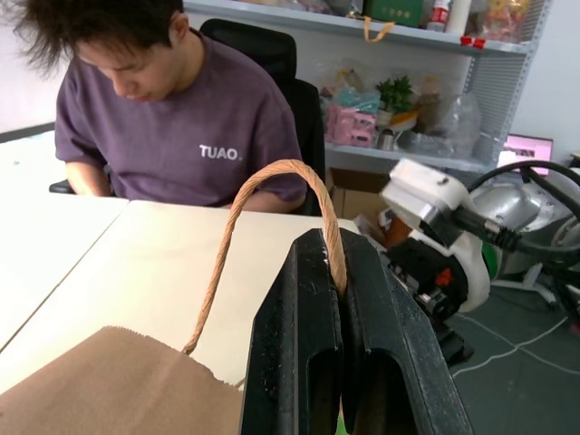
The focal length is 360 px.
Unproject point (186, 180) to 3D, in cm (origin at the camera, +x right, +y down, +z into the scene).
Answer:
(-22.3, -7.9, 76.8)

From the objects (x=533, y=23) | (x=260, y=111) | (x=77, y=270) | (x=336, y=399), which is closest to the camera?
(x=336, y=399)

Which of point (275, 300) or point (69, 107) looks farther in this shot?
point (69, 107)

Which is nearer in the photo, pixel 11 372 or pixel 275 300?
pixel 275 300

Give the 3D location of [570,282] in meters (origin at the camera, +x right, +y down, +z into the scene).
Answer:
(0.195, 0.045, 0.245)

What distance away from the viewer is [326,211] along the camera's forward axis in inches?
3.21

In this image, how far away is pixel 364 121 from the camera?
151.0cm

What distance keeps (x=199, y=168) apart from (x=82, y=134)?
300mm

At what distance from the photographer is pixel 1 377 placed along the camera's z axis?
280 mm

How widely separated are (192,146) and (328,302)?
0.711 m

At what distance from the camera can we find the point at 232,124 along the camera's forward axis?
0.715 m

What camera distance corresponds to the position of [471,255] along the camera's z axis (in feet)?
0.783

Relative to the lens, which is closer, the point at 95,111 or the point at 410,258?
the point at 410,258

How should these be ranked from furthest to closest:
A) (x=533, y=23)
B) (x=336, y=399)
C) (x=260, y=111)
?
(x=533, y=23) > (x=260, y=111) > (x=336, y=399)

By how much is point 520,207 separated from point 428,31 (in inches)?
50.98

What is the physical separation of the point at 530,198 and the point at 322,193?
0.794 ft

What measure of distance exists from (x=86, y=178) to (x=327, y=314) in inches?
35.93

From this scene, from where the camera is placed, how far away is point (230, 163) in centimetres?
74.8

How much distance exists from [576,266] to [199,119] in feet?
2.099

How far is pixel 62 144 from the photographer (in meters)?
0.819

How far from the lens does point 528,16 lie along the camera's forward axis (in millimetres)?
1319

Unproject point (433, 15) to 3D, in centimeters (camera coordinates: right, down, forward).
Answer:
(54.0, -76.0, 133.0)

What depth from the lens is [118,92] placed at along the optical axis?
0.597m
